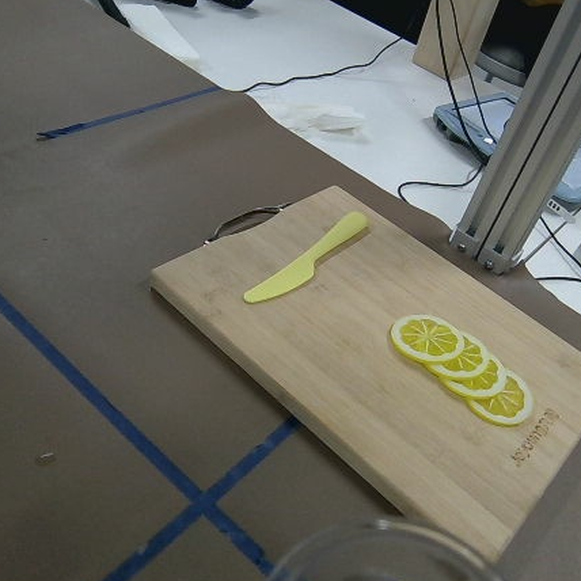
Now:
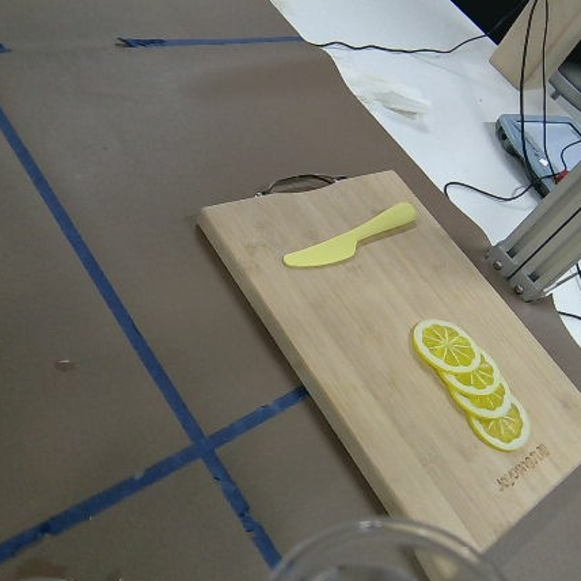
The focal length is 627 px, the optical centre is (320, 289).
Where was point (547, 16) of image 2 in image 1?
[453, 5]
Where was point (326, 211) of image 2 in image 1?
[277, 240]
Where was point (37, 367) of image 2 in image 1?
[16, 468]
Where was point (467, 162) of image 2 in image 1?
[414, 160]
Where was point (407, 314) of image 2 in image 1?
[381, 317]
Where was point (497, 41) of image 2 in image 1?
[414, 41]
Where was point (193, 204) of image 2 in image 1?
[144, 269]
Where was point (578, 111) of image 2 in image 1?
[514, 86]
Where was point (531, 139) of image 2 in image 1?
[471, 122]
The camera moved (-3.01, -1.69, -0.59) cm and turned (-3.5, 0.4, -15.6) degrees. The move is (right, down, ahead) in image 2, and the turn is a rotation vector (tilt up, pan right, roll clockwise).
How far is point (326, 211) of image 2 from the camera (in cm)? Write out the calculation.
In image 1: (277, 240)
Lens distortion: small
With the camera's turn undone = (277, 240) rotated by (3.5, -0.4, 15.6) degrees = (292, 191)
Disparity in x = 292 − 326 = -34 px
Pixels from centre = 292 − 320 = -28 px
Depth = (focal length × move right − pixels from centre × move ahead) ÷ disparity = (627 × (-3.01) − (-28) × (-0.59)) ÷ (-34) = (-1887.27 − 16.52) ÷ (-34) = -1903.79 ÷ (-34) = 56.0 cm
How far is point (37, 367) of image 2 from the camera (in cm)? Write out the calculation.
In image 1: (16, 468)
Lens distortion: small
With the camera's turn undone = (16, 468) rotated by (3.5, -0.4, 15.6) degrees = (-17, 341)
Disparity in x = -17 − 37 = -54 px
Pixels from centre = -17 − 320 = -337 px
Depth = (focal length × move right − pixels from centre × move ahead) ÷ disparity = (627 × (-3.01) − (-337) × (-0.59)) ÷ (-54) = (-1887.27 − 198.83) ÷ (-54) = -2086.1 ÷ (-54) = 38.6 cm
